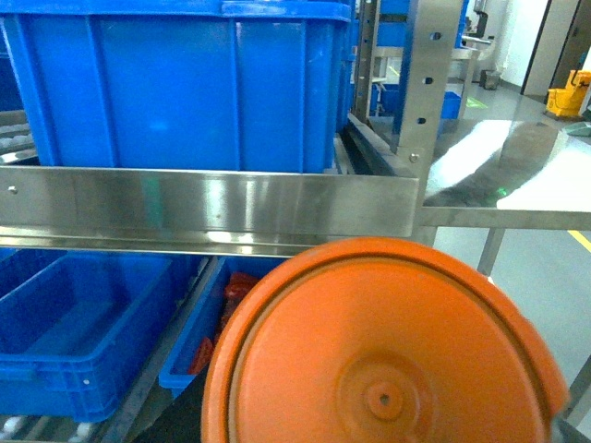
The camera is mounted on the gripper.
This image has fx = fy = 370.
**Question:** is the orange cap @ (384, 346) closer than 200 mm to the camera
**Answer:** Yes

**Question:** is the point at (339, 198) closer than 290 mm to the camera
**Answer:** No

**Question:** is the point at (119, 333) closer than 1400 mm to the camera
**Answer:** Yes

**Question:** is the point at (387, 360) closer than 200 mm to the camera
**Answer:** Yes

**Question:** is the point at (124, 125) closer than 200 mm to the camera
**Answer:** No

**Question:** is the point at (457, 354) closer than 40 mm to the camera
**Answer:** No

